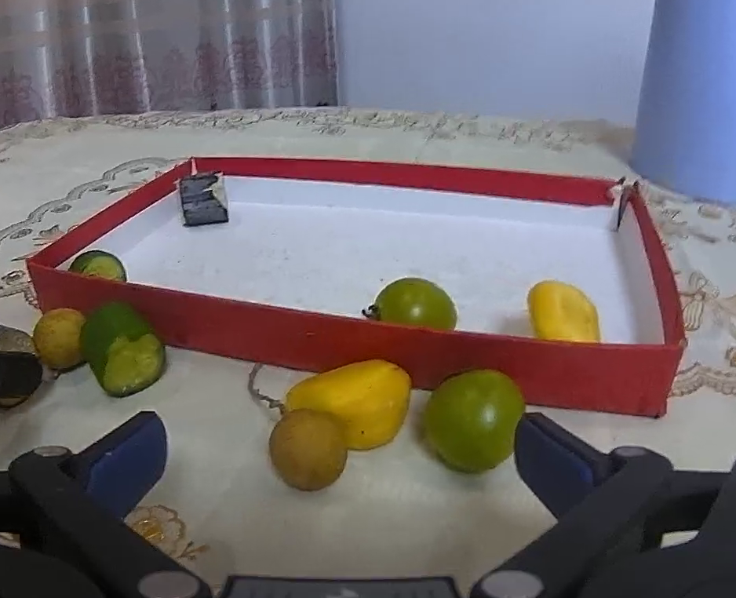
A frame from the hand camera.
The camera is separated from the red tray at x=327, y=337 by 23 cm.
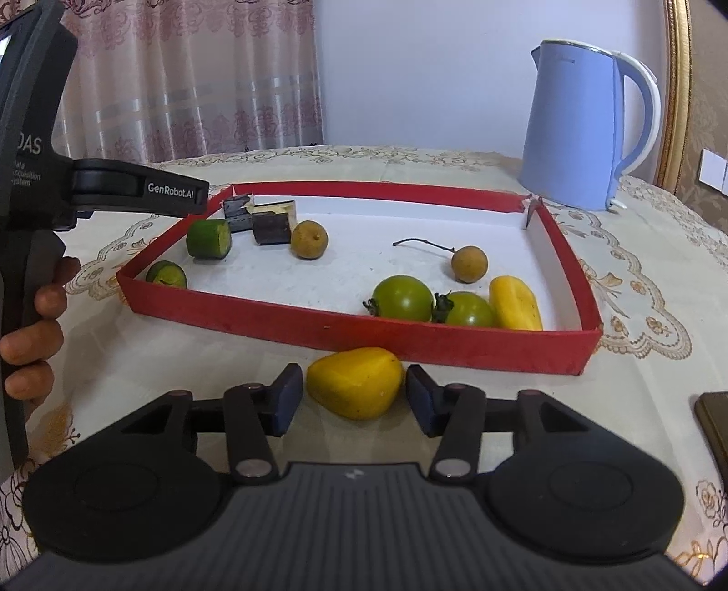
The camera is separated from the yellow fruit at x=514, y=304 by 16 cm.
